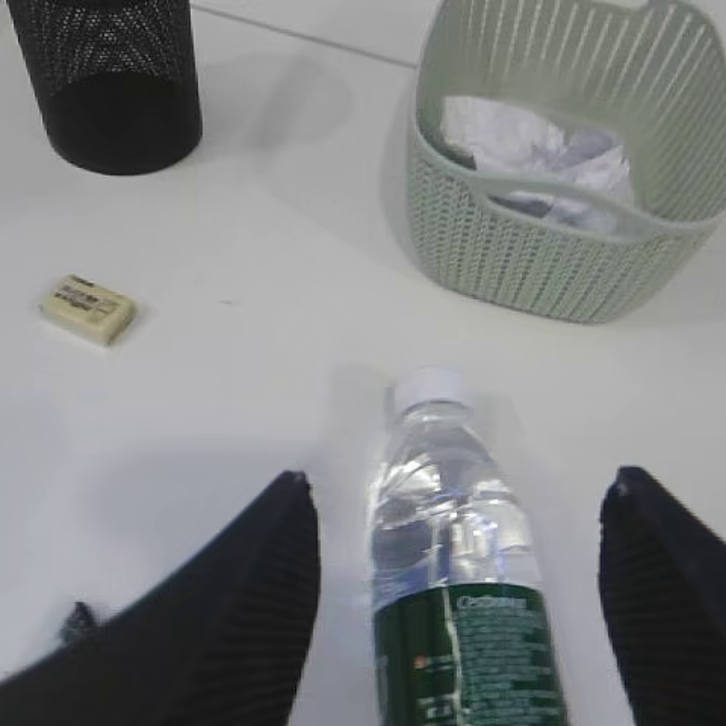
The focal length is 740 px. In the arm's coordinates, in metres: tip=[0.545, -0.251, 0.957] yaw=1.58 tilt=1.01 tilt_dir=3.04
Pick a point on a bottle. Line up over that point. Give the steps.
Bottle: at (463, 642)
Where the gripper would land: (374, 655)
Gap right in the picture ≈ 0.025 m
Gap up in the picture ≈ 0.000 m
Picture right, in the arm's axes = (cos(yaw), sin(yaw)) = (cos(1.58), sin(1.58)) = (-0.009, 1.000)
Picture up, in the arm's axes = (-sin(yaw), cos(yaw)) = (-1.000, -0.009)
Move = gap right × picture right + gap up × picture up = 0.025 × (-0.009, 1.000) + 0.000 × (-1.000, -0.009) = (0.000, 0.025) m
Target = tip + move = (0.545, -0.251) + (0.000, 0.025) = (0.545, -0.226) m
Distance to move = √(0.000² + 0.025²) = 0.025 m
Lined up already (within 0.02 m)? 0.025 ≥ 0.02, so no
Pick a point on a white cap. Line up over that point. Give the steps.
White cap: at (428, 384)
Where the gripper would land: (374, 655)
Gap right in the picture ≈ 0.018 m
Gap up in the picture ≈ 0.101 m
Picture right, in the arm's axes = (cos(yaw), sin(yaw)) = (cos(1.58), sin(1.58)) = (-0.009, 1.000)
Picture up, in the arm's axes = (-sin(yaw), cos(yaw)) = (-1.000, -0.009)
Move = gap right × picture right + gap up × picture up = 0.018 × (-0.009, 1.000) + 0.101 × (-1.000, -0.009) = (-0.101, 0.017) m
Target = tip + move = (0.545, -0.251) + (-0.101, 0.017) = (0.444, -0.234) m
Distance to move = √((-0.101)² + 0.017²) = 0.102 m
Lined up already (within 0.02 m)? 0.102 ≥ 0.02, so no
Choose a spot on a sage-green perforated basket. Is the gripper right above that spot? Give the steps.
Sage-green perforated basket: at (640, 74)
Where the gripper would land: (374, 655)
Gap right in the picture ≈ 0.152 m
Gap up in the picture ≈ 0.340 m
Picture right, in the arm's axes = (cos(yaw), sin(yaw)) = (cos(1.58), sin(1.58)) = (-0.009, 1.000)
Picture up, in the arm's axes = (-sin(yaw), cos(yaw)) = (-1.000, -0.009)
Move = gap right × picture right + gap up × picture up = 0.152 × (-0.009, 1.000) + 0.340 × (-1.000, -0.009) = (-0.341, 0.149) m
Target = tip + move = (0.545, -0.251) + (-0.341, 0.149) = (0.204, -0.102) m
Distance to move = √((-0.341)² + 0.149²) = 0.372 m
Lined up (within 0.02 m)? 0.372 ≥ 0.02, so no
